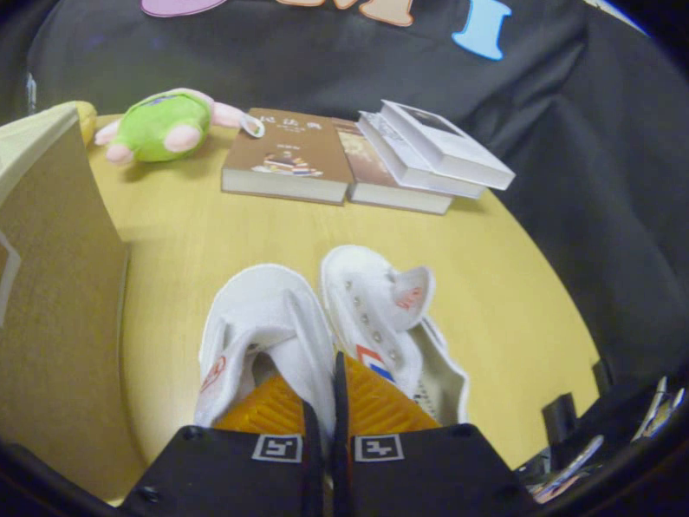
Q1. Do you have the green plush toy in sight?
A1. Yes.

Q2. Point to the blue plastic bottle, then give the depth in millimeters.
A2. There isn't a blue plastic bottle in this view.

